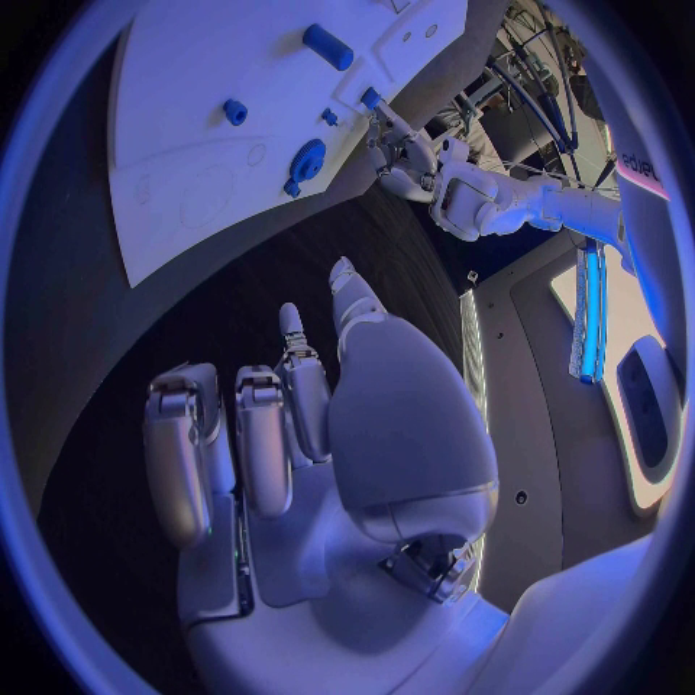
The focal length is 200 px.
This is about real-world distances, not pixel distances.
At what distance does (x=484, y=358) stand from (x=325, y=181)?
2.14 m

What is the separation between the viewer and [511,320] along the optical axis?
174.1cm

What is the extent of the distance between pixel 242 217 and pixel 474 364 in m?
2.26

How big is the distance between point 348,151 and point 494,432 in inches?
70.22

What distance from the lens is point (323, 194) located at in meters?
0.42

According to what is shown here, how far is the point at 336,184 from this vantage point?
428mm

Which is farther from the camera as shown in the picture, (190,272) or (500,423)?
(500,423)

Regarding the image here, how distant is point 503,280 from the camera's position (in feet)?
7.24

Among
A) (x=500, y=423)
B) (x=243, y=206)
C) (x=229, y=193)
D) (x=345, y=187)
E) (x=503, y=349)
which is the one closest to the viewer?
(x=229, y=193)

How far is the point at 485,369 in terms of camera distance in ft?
5.49

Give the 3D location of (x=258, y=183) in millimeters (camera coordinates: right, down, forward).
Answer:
(-102, -160, 193)

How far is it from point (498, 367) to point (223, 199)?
221.2 cm

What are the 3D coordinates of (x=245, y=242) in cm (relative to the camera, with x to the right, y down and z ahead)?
(-16.7, -14.5, 29.5)

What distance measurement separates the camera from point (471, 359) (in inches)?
74.61

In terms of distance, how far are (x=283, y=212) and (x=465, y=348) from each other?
2.35 m

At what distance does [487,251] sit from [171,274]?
341.9 centimetres

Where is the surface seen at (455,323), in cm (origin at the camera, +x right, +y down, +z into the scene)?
(142.1, -23.9, 220.8)

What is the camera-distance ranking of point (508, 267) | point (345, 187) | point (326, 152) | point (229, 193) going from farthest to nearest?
1. point (508, 267)
2. point (345, 187)
3. point (326, 152)
4. point (229, 193)

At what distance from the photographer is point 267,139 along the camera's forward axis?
5.78 inches

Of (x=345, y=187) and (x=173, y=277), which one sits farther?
(x=345, y=187)

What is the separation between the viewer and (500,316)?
1912mm

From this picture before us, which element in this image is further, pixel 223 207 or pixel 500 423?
pixel 500 423

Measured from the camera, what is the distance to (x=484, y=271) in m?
2.47
